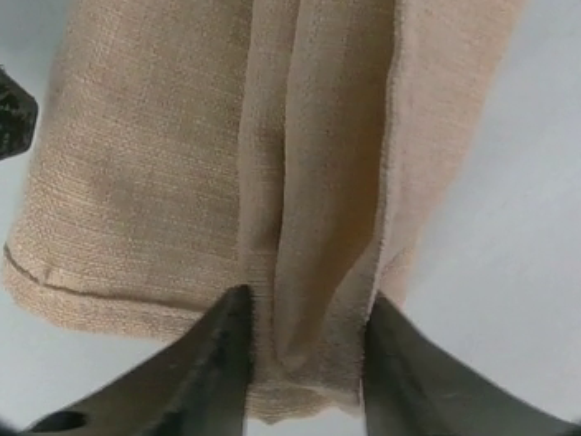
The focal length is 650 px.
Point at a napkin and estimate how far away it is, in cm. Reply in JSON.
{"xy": [301, 23], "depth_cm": 14.6}
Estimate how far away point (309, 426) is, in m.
0.215
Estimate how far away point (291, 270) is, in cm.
14.8
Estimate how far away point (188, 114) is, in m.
0.161
